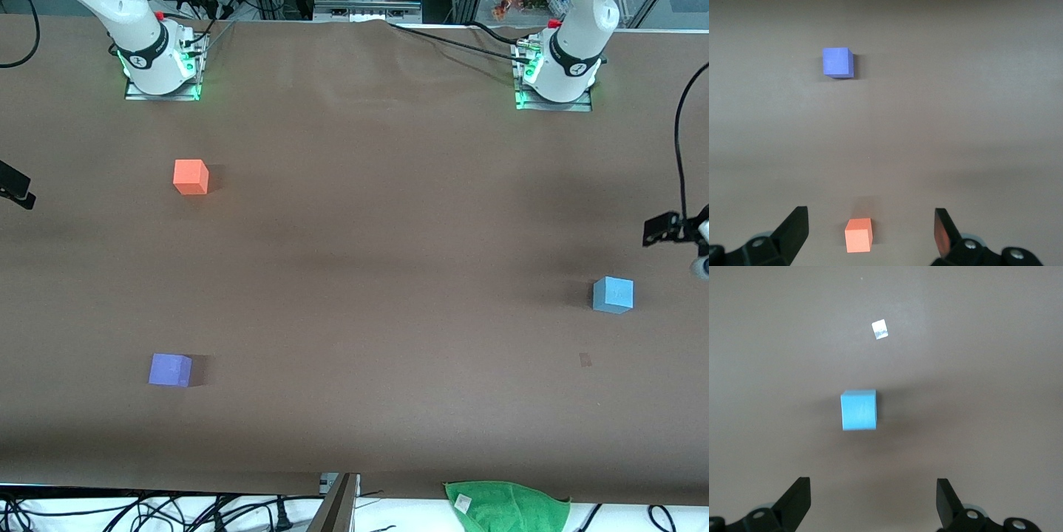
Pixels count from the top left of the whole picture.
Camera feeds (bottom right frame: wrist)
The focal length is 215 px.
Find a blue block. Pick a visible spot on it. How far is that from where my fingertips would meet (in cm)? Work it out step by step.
Where the fingertips would meet: pixel (874, 482), depth ≈ 16.4 cm
Blue block: pixel (858, 410), depth ≈ 38.3 cm
Forward = object depth - fingertip depth = 38.3 - 16.4 = 21.9 cm
Right of the fingertips ≈ -4.2 cm
Down from the fingertips ≈ -4.6 cm
Total distance = √(forward² + right² + down²) = √(21.9² + (-4.2)² + (-4.6)²) = 22.8 cm
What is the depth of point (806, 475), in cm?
46.6
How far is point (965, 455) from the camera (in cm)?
46.4
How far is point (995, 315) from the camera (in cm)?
40.1
